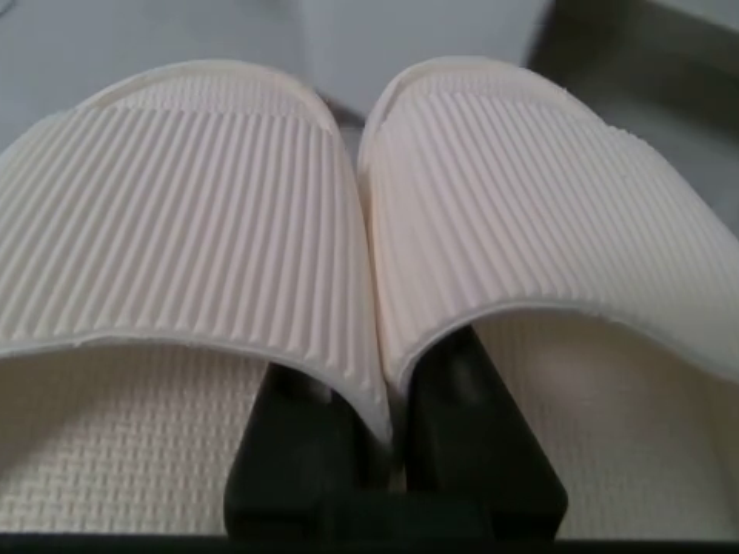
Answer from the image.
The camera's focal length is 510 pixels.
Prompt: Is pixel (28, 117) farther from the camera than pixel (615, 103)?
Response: yes

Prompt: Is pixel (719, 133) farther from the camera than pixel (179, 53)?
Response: no

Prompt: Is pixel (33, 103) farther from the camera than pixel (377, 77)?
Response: yes

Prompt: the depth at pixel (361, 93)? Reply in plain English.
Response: It's roughly 23.5 inches from the lens.

